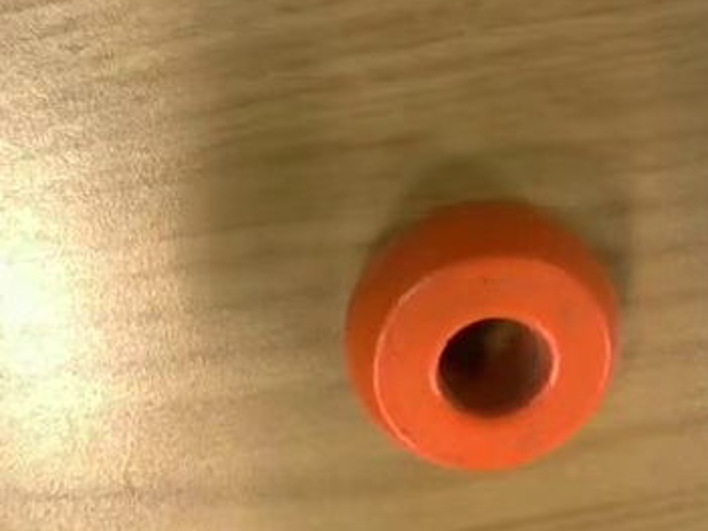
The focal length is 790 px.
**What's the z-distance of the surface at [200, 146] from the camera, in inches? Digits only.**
4.9

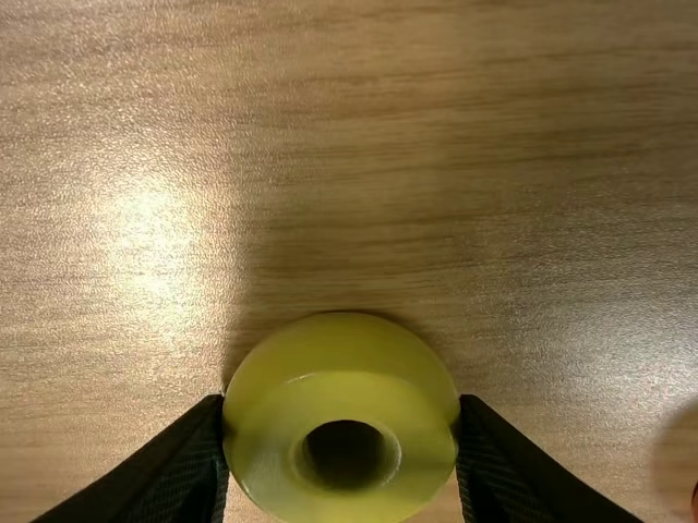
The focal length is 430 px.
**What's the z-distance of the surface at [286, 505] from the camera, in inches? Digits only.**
3.3

